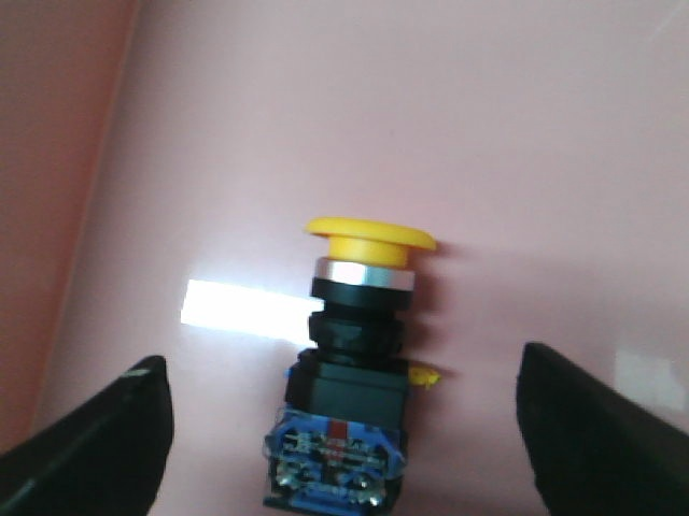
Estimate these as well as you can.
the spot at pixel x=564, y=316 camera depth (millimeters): 166
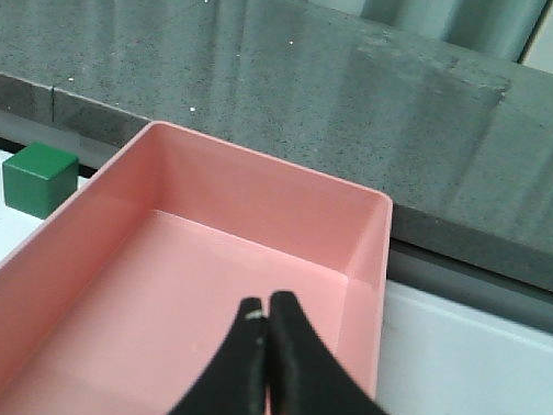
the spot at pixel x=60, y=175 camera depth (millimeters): 507
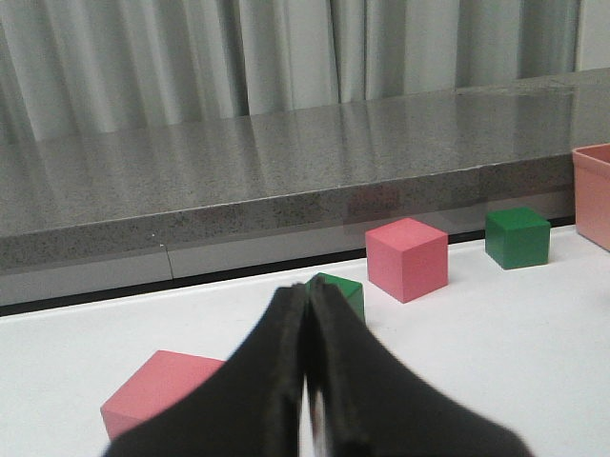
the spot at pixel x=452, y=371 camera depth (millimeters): 383
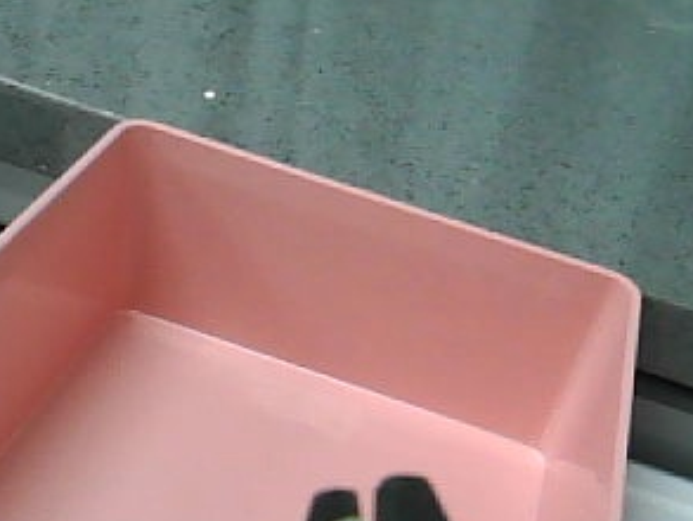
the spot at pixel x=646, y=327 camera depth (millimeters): 505
